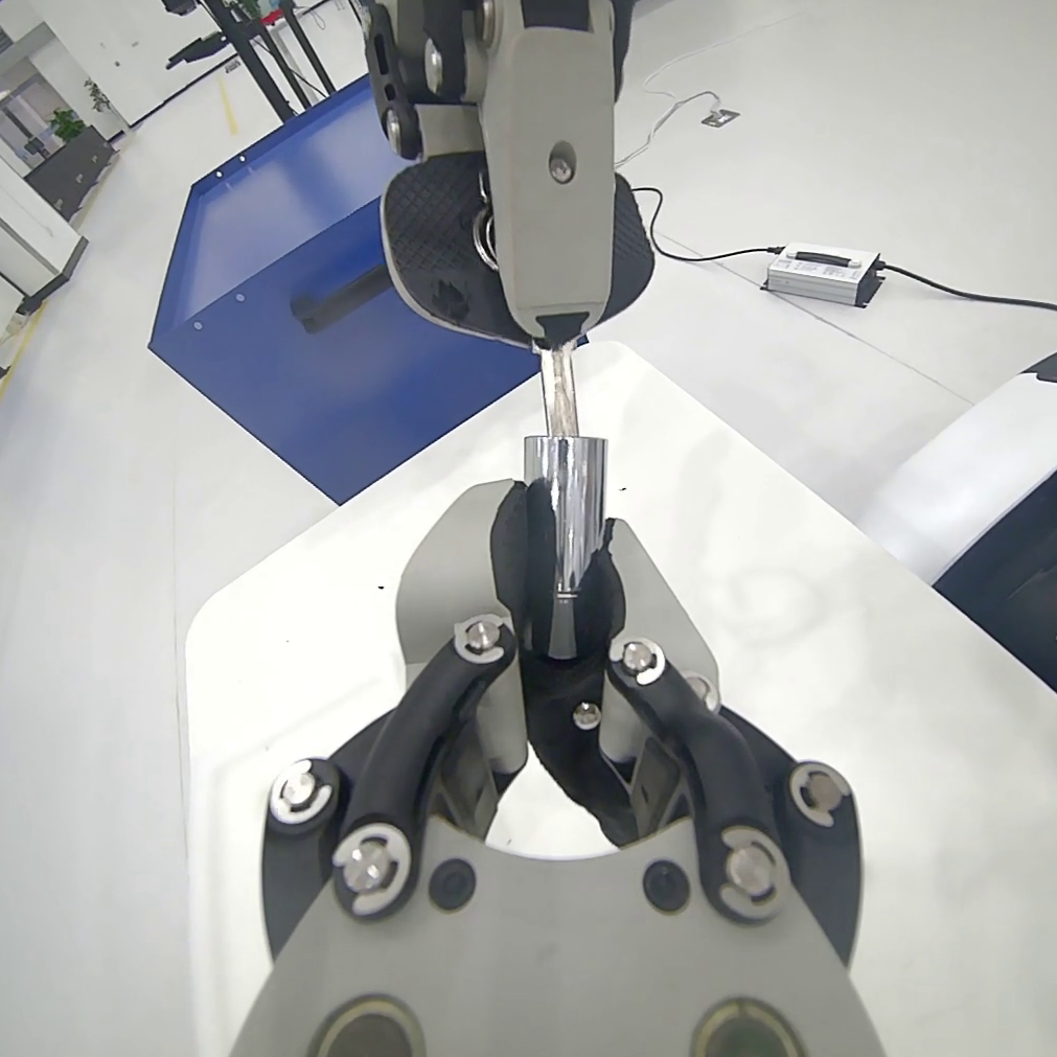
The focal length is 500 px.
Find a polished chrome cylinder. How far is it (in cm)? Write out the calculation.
Position in the image: (566, 467)
Opposite edges: (559, 658), (566, 436)
Size in the image = √((566 − 559)² + (658 − 436)²) = 222 px
Physical size ≈ 4.8 cm
Distance = focal length × physical size ÷ size in the image = 500 × 4.8 ÷ 222 = 10.8 cm
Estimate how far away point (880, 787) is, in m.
0.287
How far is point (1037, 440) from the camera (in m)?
0.607
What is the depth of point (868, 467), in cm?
104.7
